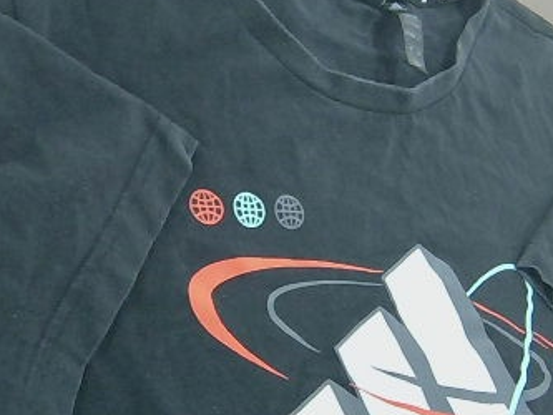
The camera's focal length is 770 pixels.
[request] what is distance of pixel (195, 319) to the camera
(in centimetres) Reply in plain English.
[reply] Pixel (195, 319) lies at roughly 33.5 centimetres from the camera.
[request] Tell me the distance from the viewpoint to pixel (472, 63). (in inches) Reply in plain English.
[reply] The range from the camera to pixel (472, 63) is 19.5 inches.
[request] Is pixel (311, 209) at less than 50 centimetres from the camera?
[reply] Yep.
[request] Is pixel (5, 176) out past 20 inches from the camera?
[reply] Nope.
